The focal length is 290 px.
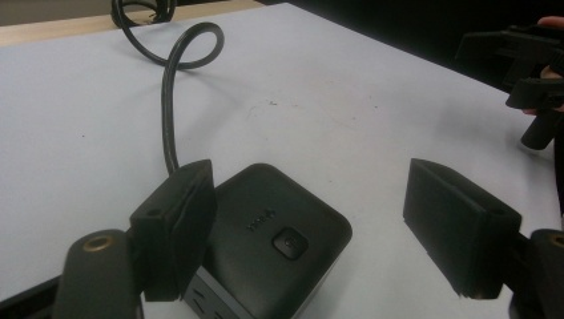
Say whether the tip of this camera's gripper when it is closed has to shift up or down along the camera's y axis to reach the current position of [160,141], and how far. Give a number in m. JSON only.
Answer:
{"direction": "up", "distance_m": 0.020}

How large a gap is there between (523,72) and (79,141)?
1.295 feet

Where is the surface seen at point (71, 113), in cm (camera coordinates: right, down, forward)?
(-16.6, -3.6, 22.6)

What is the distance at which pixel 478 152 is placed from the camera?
0.997 ft

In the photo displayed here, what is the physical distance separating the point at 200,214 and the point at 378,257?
5.59 inches

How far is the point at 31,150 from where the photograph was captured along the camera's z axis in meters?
0.19

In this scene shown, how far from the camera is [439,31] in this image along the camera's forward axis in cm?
52.9

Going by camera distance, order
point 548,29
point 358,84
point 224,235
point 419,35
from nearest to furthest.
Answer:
point 224,235
point 548,29
point 358,84
point 419,35

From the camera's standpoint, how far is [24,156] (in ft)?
0.62

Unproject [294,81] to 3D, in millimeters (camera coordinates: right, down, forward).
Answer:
(16, -91, 339)

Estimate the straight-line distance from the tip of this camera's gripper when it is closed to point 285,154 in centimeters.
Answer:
12.8

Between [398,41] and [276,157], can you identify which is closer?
[276,157]

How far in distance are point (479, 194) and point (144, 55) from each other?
324 mm

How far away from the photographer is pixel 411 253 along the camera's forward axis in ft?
0.63

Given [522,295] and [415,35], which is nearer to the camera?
[522,295]

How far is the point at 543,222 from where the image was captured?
24.1cm

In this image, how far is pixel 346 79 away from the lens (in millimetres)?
371

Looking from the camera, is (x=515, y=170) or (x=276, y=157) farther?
(x=515, y=170)

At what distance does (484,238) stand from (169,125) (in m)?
0.17

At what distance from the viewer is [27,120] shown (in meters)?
0.21

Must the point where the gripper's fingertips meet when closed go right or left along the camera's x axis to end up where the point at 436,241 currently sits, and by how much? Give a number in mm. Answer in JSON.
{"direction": "right", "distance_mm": 35}

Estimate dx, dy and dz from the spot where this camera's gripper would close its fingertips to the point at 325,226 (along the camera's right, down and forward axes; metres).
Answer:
(0.008, 0.022, 0.009)

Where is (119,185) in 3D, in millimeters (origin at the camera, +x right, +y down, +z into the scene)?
(-105, 17, 186)

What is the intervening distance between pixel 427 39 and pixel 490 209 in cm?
58.0

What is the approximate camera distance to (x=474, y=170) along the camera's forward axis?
27.7cm

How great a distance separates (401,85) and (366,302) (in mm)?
315

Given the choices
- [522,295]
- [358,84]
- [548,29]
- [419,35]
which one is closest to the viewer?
[522,295]
